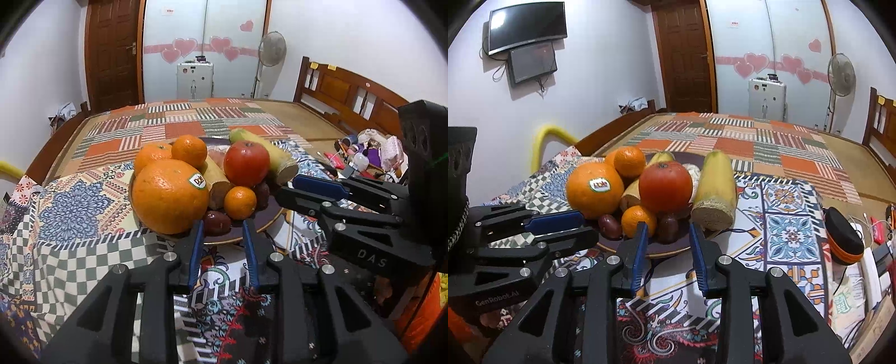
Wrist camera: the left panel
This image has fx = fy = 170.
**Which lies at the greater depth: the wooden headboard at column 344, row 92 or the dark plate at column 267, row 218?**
The wooden headboard

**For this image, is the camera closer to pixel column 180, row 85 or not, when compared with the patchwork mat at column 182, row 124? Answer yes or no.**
No

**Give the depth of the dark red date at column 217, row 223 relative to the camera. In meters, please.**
~0.150 m

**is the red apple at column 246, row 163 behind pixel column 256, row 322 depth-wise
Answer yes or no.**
Yes

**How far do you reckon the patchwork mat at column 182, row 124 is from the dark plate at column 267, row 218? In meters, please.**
~0.769 m

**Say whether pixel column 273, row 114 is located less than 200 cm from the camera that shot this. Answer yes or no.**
Yes

